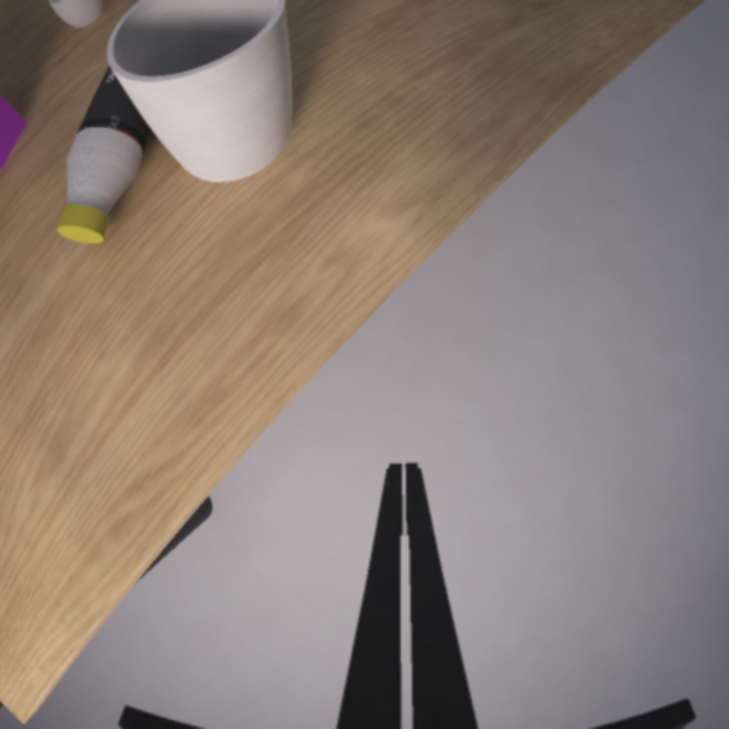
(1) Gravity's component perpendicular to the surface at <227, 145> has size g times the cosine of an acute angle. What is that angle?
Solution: 87°
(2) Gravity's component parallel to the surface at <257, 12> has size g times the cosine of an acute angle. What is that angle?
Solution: 1°
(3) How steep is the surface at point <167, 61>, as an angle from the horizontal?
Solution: 88°
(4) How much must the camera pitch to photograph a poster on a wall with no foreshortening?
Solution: 85°
